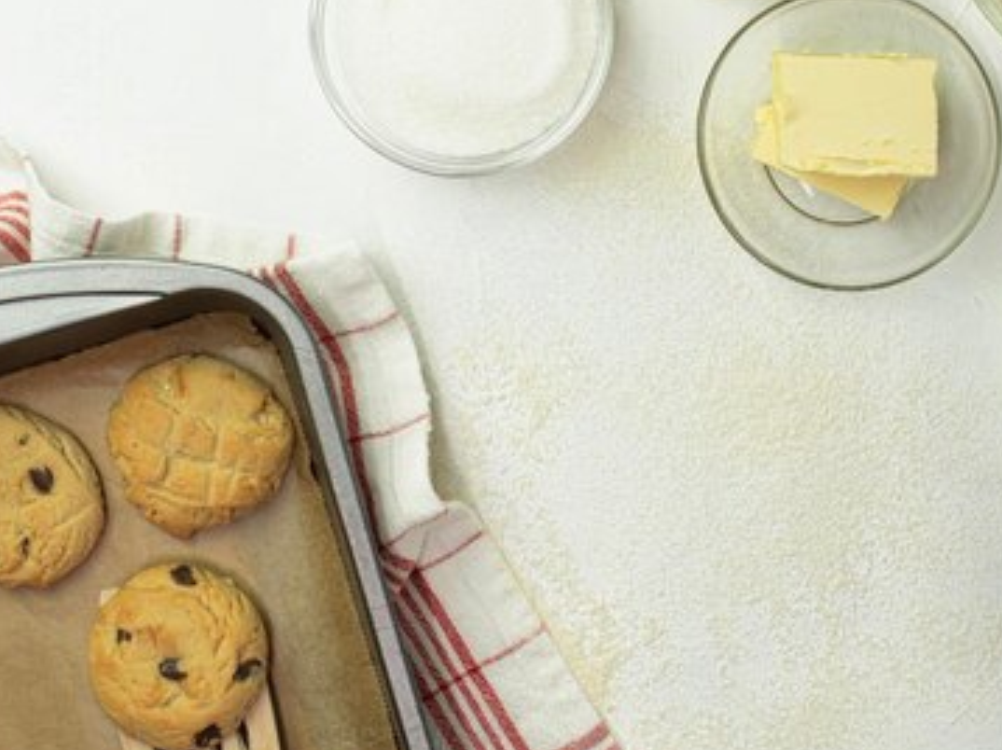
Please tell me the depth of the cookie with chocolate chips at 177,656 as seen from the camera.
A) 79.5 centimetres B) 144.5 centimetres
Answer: A
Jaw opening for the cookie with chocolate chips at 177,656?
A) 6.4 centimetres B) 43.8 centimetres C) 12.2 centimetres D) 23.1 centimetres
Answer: A
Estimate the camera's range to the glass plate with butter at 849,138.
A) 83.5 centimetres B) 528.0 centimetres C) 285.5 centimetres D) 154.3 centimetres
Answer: A
